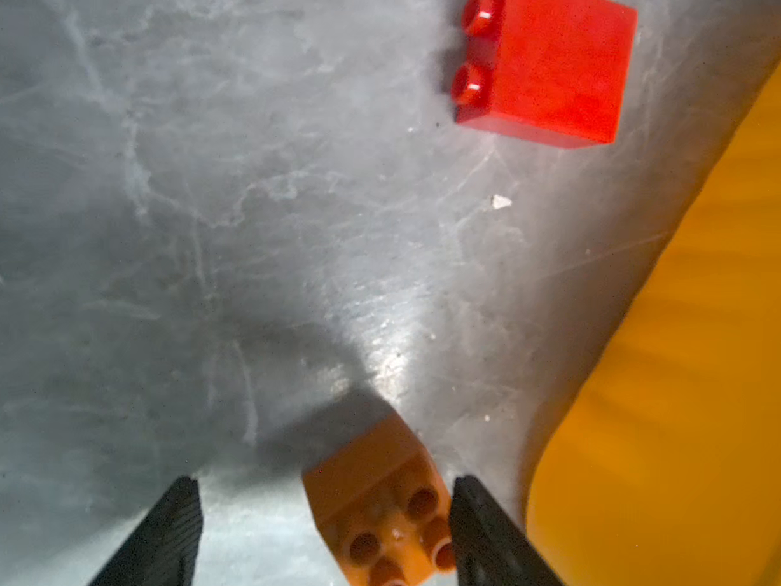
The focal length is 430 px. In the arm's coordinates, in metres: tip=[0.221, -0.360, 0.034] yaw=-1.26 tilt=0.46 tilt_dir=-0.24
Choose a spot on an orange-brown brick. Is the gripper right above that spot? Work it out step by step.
Orange-brown brick: at (378, 527)
Spot straight below the gripper: (308, 452)
Error right in the picture: about 0.013 m
Error up in the picture: about -0.008 m
Picture right, in the arm's axes = (cos(yaw), sin(yaw)) = (cos(-1.26), sin(-1.26)) = (0.306, -0.952)
Picture up, in the arm's axes = (-sin(yaw), cos(yaw)) = (0.952, 0.306)
Move = error right * picture right + error up * picture up = 0.013 * (0.306, -0.952) + (-0.008) * (0.952, 0.306) = (-0.004, -0.015) m
Target = tip + move = (0.221, -0.360) + (-0.004, -0.015) = (0.217, -0.375) m
Length of the move = sqrt((-0.004)^2 + (-0.015)^2) = 0.016 m
Lined up (within 0.02 m)? 0.016 < 0.02, so yes
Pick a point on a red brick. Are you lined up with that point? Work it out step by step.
Red brick: at (550, 63)
Spot straight below the gripper: (308, 452)
Error right in the picture: about 0.057 m
Error up in the picture: about 0.094 m
Picture right, in the arm's axes = (cos(yaw), sin(yaw)) = (cos(-1.26), sin(-1.26)) = (0.306, -0.952)
Picture up, in the arm's axes = (-sin(yaw), cos(yaw)) = (0.952, 0.306)
Move = error right * picture right + error up * picture up = 0.057 * (0.306, -0.952) + 0.094 * (0.952, 0.306) = (0.107, -0.026) m
Target = tip + move = (0.221, -0.360) + (0.107, -0.026) = (0.328, -0.386) m
Length of the move = sqrt(0.107^2 + (-0.026)^2) = 0.110 m
Lined up (within 0.02 m)? 0.110 >= 0.02, so no
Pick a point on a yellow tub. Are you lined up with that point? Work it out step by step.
Yellow tub: at (735, 335)
Spot straight below the gripper: (308, 452)
Error right in the picture: about 0.095 m
Error up in the picture: about 0.033 m
Picture right, in the arm's axes = (cos(yaw), sin(yaw)) = (cos(-1.26), sin(-1.26)) = (0.306, -0.952)
Picture up, in the arm's axes = (-sin(yaw), cos(yaw)) = (0.952, 0.306)
Move = error right * picture right + error up * picture up = 0.095 * (0.306, -0.952) + 0.033 * (0.952, 0.306) = (0.060, -0.080) m
Target = tip + move = (0.221, -0.360) + (0.060, -0.080) = (0.281, -0.440) m
Length of the move = sqrt(0.060^2 + (-0.080)^2) = 0.100 m
Lined up (within 0.02 m)? 0.100 >= 0.02, so no
